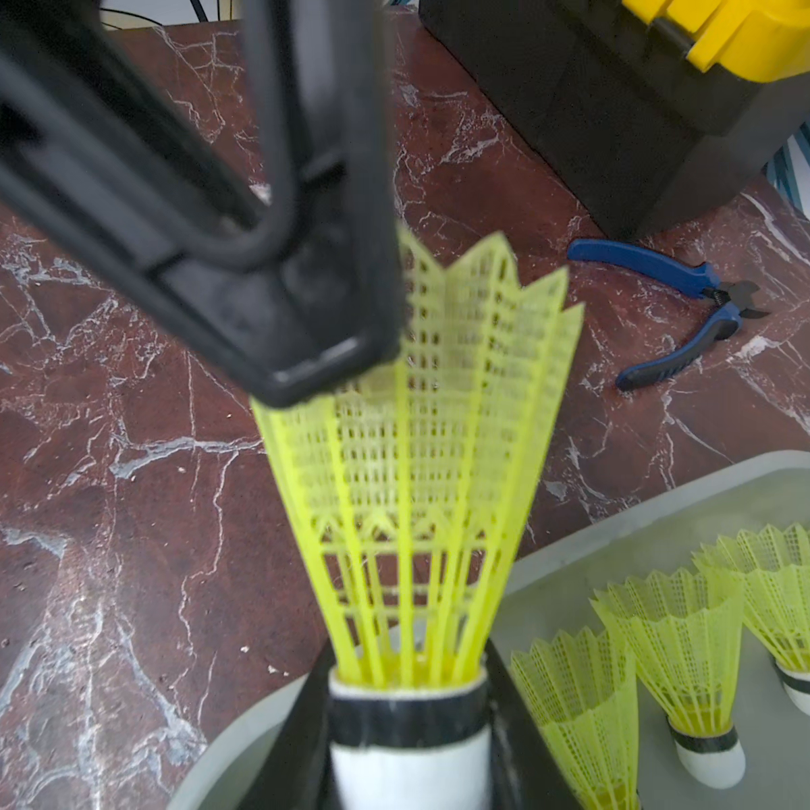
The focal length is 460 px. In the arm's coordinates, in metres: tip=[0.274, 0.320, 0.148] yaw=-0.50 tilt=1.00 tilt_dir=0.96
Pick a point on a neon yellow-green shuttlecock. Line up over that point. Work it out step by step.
Neon yellow-green shuttlecock: pixel (593, 740)
Spot straight below the gripper: (407, 659)
Error right in the picture ≈ 0.084 m
Error up in the picture ≈ -0.020 m
Picture right, in the arm's axes = (cos(yaw), sin(yaw)) = (cos(-0.50), sin(-0.50)) = (0.878, -0.479)
Picture up, in the arm's axes = (-sin(yaw), cos(yaw)) = (0.479, 0.878)
Move = error right · picture right + error up · picture up = 0.084 · (0.878, -0.479) + (-0.020) · (0.479, 0.878) = (0.064, -0.058) m
Target = tip + move = (0.274, 0.320) + (0.064, -0.058) = (0.338, 0.262) m
Distance to move = √(0.064² + (-0.058)²) = 0.086 m
Already lined up (within 0.02 m)? 0.086 ≥ 0.02, so no
